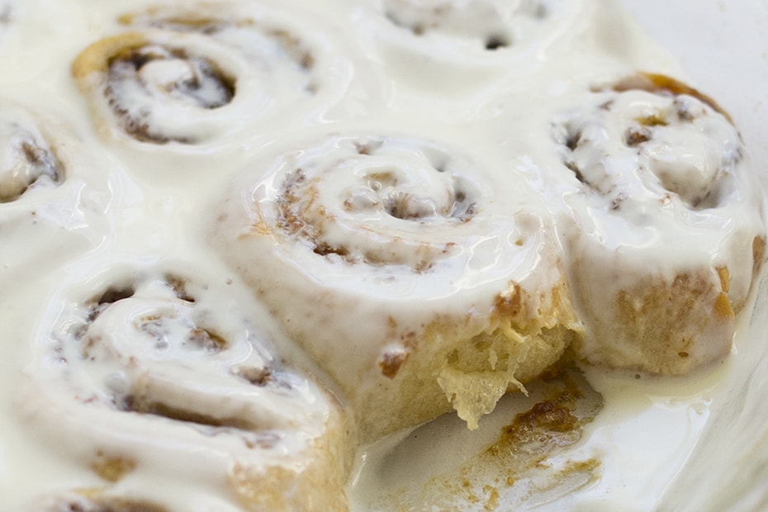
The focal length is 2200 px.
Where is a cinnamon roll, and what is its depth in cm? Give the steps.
Pixel: (403, 276)
Edges: (243, 190), (557, 359)
Span in the image = sqrt((557 - 243)**2 + (359 - 190)**2) = 357 px
Real span ~ 7.5 cm
Distance = focal length * real span / span in the image = 2200 * 7.5 / 357 = 46.2 cm
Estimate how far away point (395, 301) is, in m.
0.454
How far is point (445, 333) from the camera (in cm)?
45.7
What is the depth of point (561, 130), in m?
0.496
